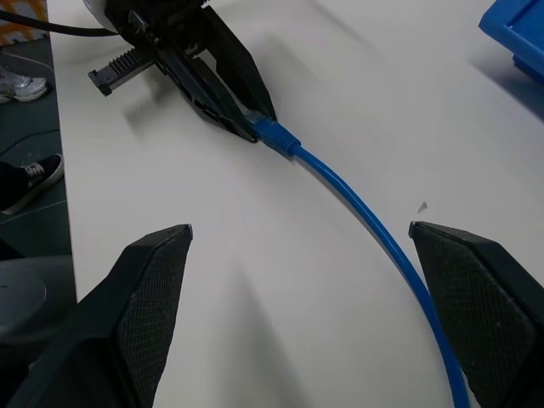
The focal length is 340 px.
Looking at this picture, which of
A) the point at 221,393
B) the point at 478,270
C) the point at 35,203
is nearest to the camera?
the point at 478,270

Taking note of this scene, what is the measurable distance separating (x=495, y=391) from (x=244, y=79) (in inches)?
6.90

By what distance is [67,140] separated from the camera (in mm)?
221

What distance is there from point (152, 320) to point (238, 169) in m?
0.127

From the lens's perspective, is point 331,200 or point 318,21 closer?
point 331,200

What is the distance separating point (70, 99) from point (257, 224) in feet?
0.579

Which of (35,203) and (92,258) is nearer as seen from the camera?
(92,258)

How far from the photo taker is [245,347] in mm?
146

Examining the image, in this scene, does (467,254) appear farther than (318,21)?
No

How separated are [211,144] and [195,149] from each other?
0.033ft

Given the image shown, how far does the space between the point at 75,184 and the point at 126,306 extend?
0.172 metres

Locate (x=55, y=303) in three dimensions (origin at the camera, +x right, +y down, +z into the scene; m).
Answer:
(-0.203, 0.092, 0.316)

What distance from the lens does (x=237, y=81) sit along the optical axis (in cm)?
19.6

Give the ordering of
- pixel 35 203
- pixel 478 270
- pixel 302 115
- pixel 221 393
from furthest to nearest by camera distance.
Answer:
pixel 35 203 > pixel 302 115 > pixel 221 393 > pixel 478 270

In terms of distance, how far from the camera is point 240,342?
147 mm

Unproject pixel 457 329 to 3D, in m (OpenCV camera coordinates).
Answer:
(0.044, 0.028, 0.078)

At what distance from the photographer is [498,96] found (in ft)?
0.628

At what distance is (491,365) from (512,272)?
0.062 feet

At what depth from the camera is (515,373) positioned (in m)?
0.060

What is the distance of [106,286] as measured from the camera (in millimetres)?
65

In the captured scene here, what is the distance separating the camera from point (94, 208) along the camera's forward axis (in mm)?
192

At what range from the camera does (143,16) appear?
168 millimetres

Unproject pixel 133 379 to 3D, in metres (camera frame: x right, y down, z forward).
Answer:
(-0.025, 0.032, 0.062)
